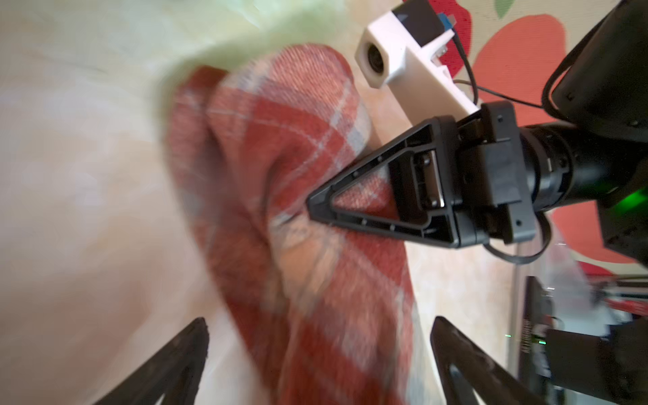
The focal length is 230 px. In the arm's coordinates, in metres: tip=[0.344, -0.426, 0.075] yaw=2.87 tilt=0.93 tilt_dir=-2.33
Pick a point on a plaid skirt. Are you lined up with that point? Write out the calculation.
Plaid skirt: at (315, 157)
Spot straight below the gripper: (270, 310)
Offset right in the image ≈ -0.002 m
Offset up in the image ≈ 0.074 m
Image right, in the arm's axes = (cos(yaw), sin(yaw)) = (cos(2.87), sin(2.87)) = (-0.963, 0.268)
Image up, in the arm's axes = (-sin(yaw), cos(yaw)) = (-0.268, -0.963)
Move = offset right × image right + offset up × image up = -0.002 × (-0.963, 0.268) + 0.074 × (-0.268, -0.963) = (-0.018, -0.072) m
Goal = tip + move = (0.344, -0.426) + (-0.018, -0.072) = (0.326, -0.498) m
Length of the move = √((-0.018)² + (-0.072)²) = 0.074 m
Lined up (within 0.02 m)? 0.074 ≥ 0.02, so no
